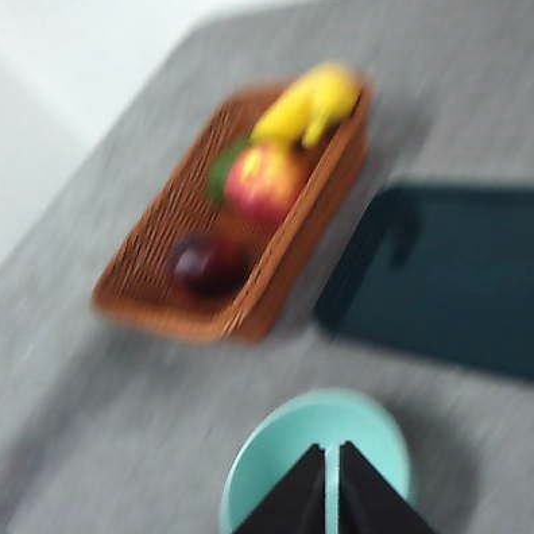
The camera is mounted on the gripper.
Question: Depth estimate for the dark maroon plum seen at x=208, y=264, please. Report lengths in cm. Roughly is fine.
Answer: About 52 cm

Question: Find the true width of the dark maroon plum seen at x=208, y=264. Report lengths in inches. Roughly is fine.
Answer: About 3 in

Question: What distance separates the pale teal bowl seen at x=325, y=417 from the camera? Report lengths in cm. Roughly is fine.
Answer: About 39 cm

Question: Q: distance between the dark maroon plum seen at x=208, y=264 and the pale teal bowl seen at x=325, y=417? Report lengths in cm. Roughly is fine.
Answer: About 20 cm

